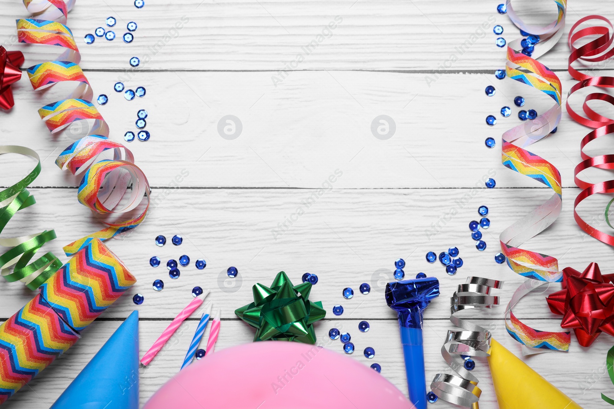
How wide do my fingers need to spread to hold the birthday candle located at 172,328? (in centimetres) 0.6 centimetres
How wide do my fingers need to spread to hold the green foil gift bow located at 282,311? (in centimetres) 5.2 centimetres
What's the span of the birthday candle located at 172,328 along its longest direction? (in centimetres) 6.1 centimetres
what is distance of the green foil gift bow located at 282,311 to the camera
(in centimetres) 33.7 centimetres
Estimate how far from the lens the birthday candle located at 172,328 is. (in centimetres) 35.5 centimetres
